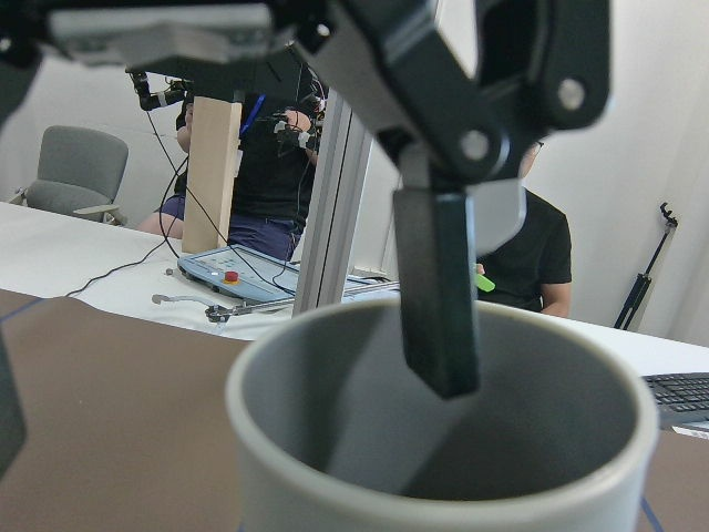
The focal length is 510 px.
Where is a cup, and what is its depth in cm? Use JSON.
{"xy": [350, 448], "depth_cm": 14.4}
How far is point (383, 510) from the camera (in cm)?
7.7
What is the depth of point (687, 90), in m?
2.26
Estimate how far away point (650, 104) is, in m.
2.30
